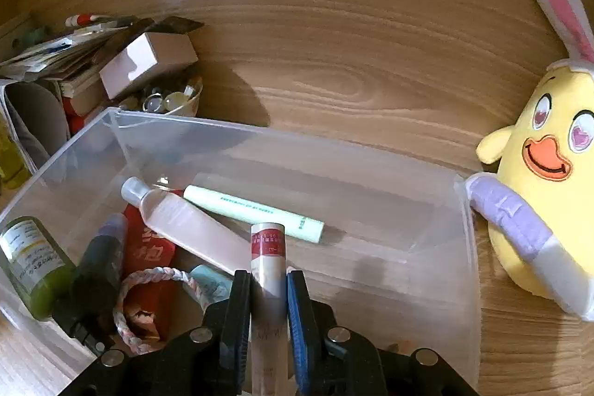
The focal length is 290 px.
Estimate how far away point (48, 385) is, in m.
0.125
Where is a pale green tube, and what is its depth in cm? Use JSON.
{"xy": [237, 208], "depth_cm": 20.2}
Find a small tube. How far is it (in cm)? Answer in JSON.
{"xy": [268, 308], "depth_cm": 11.0}
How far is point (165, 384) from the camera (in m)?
0.057
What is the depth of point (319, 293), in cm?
17.6
